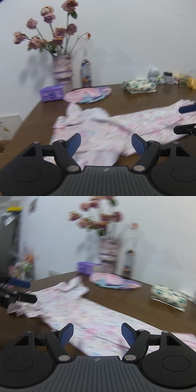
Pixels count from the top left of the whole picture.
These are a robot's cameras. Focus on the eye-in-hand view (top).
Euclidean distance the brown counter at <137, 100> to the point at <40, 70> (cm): 69.9
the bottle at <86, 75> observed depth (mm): 736
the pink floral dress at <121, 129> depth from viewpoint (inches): 11.8
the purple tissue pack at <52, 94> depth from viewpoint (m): 0.563
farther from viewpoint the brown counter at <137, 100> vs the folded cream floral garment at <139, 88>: folded cream floral garment
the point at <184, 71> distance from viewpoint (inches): 34.7
